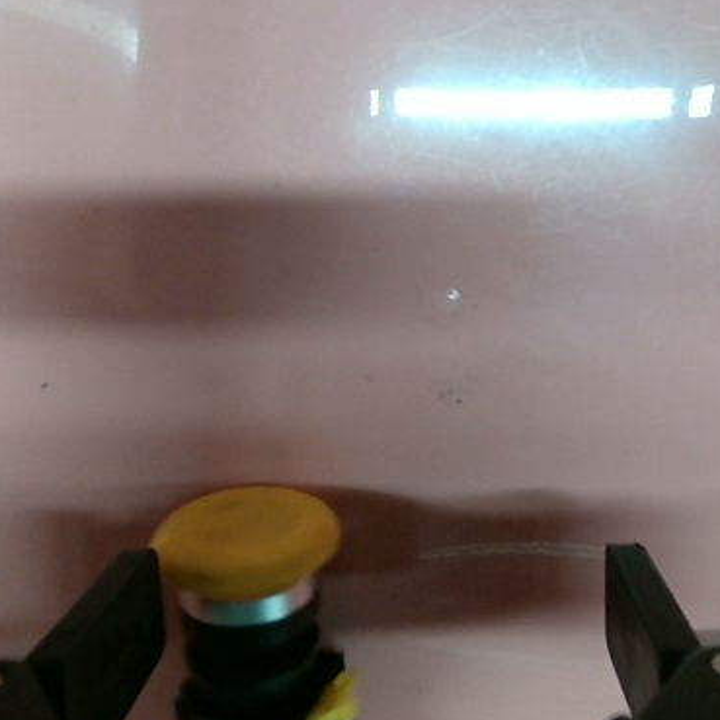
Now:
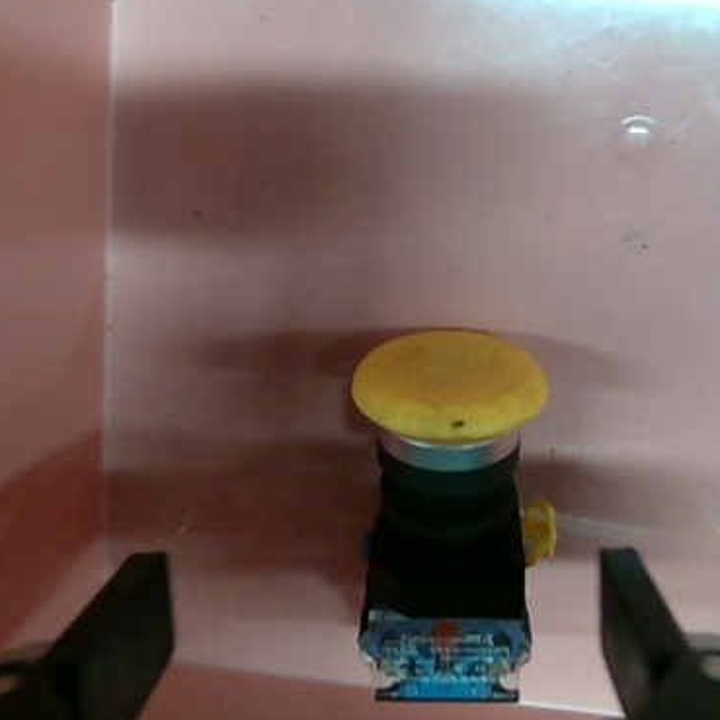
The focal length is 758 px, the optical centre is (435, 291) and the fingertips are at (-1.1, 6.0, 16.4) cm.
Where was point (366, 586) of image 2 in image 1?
out of view
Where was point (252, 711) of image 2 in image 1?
out of view
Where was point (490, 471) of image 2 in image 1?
[287, 621]
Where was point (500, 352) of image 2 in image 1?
[299, 503]
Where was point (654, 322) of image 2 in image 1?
[467, 470]
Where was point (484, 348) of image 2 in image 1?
[286, 500]
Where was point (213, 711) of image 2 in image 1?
out of view
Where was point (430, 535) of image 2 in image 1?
[233, 697]
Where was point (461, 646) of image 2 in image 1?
out of view
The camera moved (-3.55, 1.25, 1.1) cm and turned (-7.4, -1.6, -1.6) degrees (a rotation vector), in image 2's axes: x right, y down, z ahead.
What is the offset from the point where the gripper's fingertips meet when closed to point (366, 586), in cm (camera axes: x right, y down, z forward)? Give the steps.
Match in image 1: out of view, so can't triangulate
Depth ≈ 15.6 cm
Right of the camera = (x - centre x) × depth / focal length = (366 - 435) × 15.6 / 758 = -1.4 cm
Down from the camera = (y - centre y) × depth / focal length = (586 - 291) × 15.6 / 758 = 6.1 cm
Offset = (right, down, depth) - fingertips = (-1.4, 6.1, 15.6) - (-1.1, 6.0, 16.4) = (-0.3, 0.1, -0.8) cm
Between the fingers? yes
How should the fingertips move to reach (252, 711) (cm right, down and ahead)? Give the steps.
Match in image 1: out of view, so can't triangulate
Depth ≈ 19.0 cm
Right of the camera = (x - centre x) × depth / focal length = (252 - 435) × 19.0 / 758 = -4.6 cm
Down from the camera = (y - centre y) × depth / focal length = (711 - 291) × 19.0 / 758 = 10.5 cm
Offset = (right, down, depth) - fingertips = (-4.6, 10.5, 19.0) - (-1.1, 6.0, 16.4) = (-3.5, 4.5, 2.6) cm
Between the fingers? no
